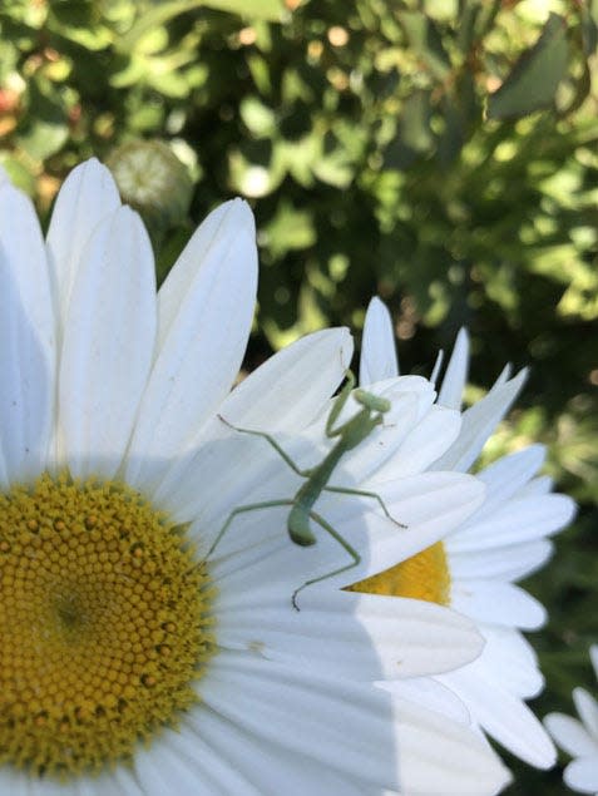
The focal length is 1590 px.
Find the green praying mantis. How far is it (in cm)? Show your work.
Position in the image: (321, 476)
Edges: (293, 607), (364, 391)
Apparent span = √((364 - 293)² + (607 - 391)²) = 227 px
Actual span ≈ 2.1 cm
Depth = focal length · actual span / apparent span = 1590 · 2.1 / 227 = 14.7 cm
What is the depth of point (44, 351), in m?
0.154
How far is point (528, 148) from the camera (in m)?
0.222
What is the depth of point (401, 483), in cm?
15.1
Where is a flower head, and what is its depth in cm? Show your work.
Position in the image: (482, 552)
Edges: (376, 300), (530, 762)
Apparent span = √((530 - 376)² + (762 - 300)²) = 487 px
Actual span ≈ 6.0 cm
Depth = focal length · actual span / apparent span = 1590 · 6.0 / 487 = 19.6 cm
